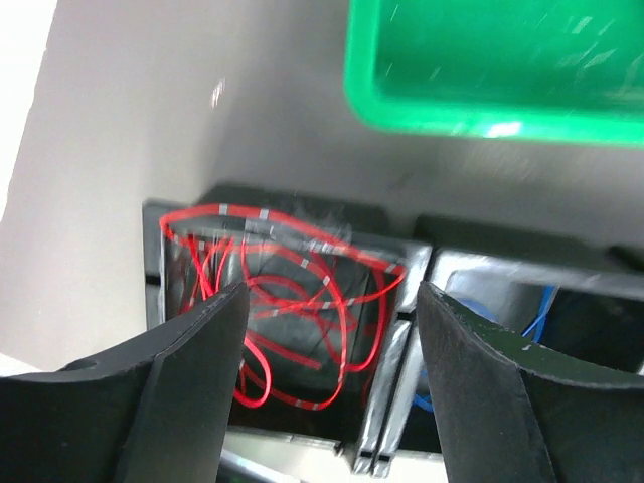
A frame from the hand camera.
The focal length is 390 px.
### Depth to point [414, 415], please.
10.9 inches

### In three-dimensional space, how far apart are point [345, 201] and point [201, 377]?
6.1 inches

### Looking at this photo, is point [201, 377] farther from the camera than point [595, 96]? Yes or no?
no

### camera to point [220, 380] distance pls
4.5 inches

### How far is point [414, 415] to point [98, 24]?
12.1 inches

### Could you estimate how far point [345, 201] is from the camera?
9.3 inches

